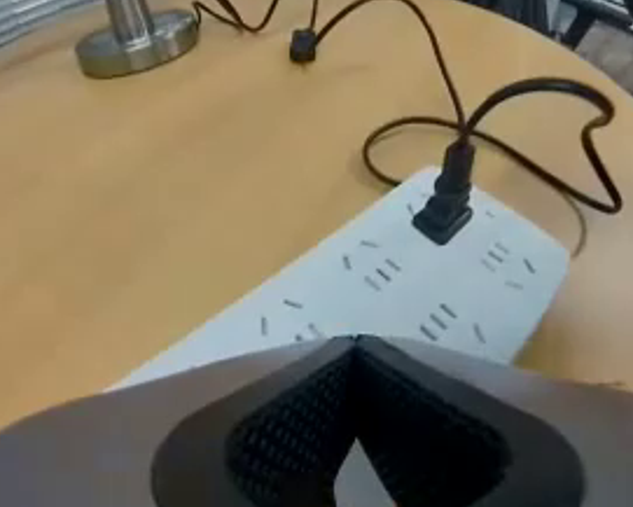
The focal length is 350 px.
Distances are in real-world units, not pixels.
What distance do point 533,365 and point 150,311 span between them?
17.9 cm

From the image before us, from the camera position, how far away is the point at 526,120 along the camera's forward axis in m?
0.243

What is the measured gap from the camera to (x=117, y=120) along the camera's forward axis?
10.81 inches

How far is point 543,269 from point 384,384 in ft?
0.310

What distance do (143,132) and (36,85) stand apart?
0.775 feet

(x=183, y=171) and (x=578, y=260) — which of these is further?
(x=183, y=171)

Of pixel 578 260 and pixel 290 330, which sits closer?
pixel 290 330

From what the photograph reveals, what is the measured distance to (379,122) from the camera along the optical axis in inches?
9.85

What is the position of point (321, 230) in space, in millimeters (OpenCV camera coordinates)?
(2, -13, 194)

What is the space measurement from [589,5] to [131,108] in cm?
113.2

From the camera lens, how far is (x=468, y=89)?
0.902ft

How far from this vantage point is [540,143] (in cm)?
22.5

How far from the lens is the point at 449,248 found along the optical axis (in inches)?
5.90

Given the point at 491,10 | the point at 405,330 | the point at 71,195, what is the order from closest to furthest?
1. the point at 405,330
2. the point at 71,195
3. the point at 491,10

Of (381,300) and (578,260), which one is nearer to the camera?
(381,300)

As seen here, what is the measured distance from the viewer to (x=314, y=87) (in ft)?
0.939

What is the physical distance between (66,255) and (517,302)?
0.781 ft

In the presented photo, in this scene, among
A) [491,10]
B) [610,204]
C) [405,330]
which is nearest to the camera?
[405,330]

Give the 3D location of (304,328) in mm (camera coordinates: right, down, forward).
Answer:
(-5, 30, 142)

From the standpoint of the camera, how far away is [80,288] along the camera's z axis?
18.1 cm

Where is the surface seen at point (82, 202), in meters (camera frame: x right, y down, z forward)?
(-0.159, -0.028, 0.219)

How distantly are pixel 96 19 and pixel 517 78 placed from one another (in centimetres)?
66.4

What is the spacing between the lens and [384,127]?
238 mm
